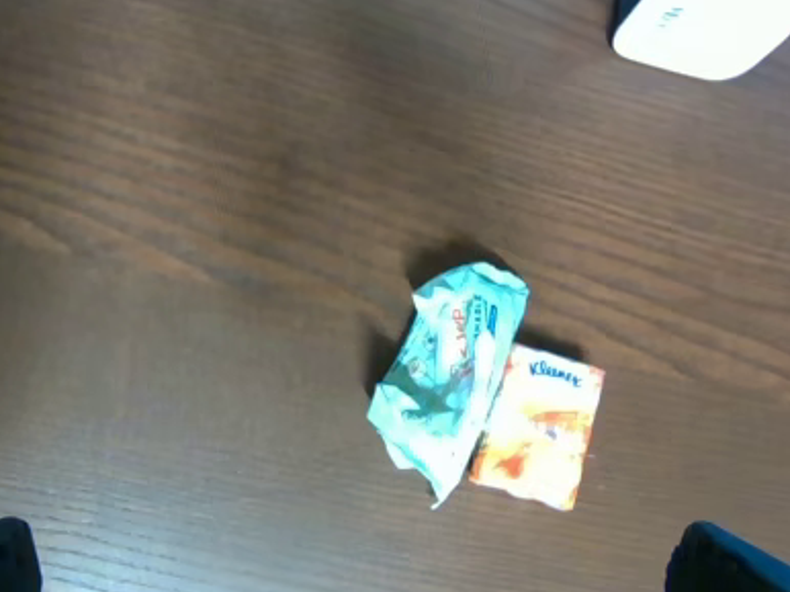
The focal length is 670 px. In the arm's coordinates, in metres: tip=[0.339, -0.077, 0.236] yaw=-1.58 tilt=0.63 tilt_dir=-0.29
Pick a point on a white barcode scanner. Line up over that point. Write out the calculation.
White barcode scanner: pixel (709, 7)
Where the gripper would land: (247, 462)
Gap right in the image ≈ 0.235 m
Gap up in the image ≈ 0.245 m
Image right, in the arm's axes = (cos(yaw), sin(yaw)) = (cos(-1.58), sin(-1.58)) = (-0.009, -1.000)
Image up, in the arm's axes = (-sin(yaw), cos(yaw)) = (1.000, -0.009)
Move = gap right · image right + gap up · image up = 0.235 · (-0.009, -1.000) + 0.245 · (1.000, -0.009) = (0.243, -0.237) m
Goal = tip + move = (0.339, -0.077) + (0.243, -0.237) = (0.582, -0.314) m
Length of the move = √(0.243² + (-0.237)²) = 0.339 m
Lined up before moving (within 0.02 m)? 0.339 ≥ 0.02, so no
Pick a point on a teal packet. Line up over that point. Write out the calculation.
Teal packet: pixel (428, 414)
Where the gripper would land: (247, 462)
Gap right in the image ≈ 0.081 m
Gap up in the image ≈ 0.025 m
Image right, in the arm's axes = (cos(yaw), sin(yaw)) = (cos(-1.58), sin(-1.58)) = (-0.009, -1.000)
Image up, in the arm's axes = (-sin(yaw), cos(yaw)) = (1.000, -0.009)
Move = gap right · image right + gap up · image up = 0.081 · (-0.009, -1.000) + 0.025 · (1.000, -0.009) = (0.024, -0.081) m
Goal = tip + move = (0.339, -0.077) + (0.024, -0.081) = (0.363, -0.158) m
Length of the move = √(0.024² + (-0.081)²) = 0.084 m
Lined up before moving (within 0.02 m)? 0.084 ≥ 0.02, so no
